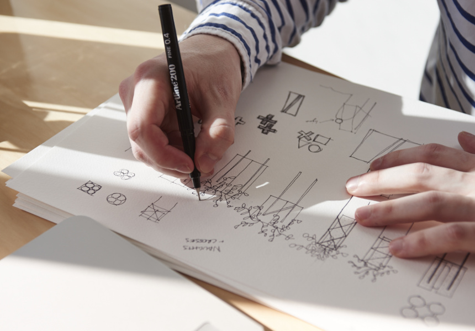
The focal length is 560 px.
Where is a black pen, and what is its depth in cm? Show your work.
Location: (178, 88)
Endpoints: (163, 5), (200, 199)
Apparent size = √((200 − 163)² + (199 − 5)²) = 197 px
True size ≈ 13.2 cm
Depth = focal length × true size ÷ apparent size = 560 × 13.2 ÷ 197 = 37.5 cm
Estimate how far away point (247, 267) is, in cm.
33.6
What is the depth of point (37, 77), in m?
0.49
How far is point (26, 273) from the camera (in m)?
0.33
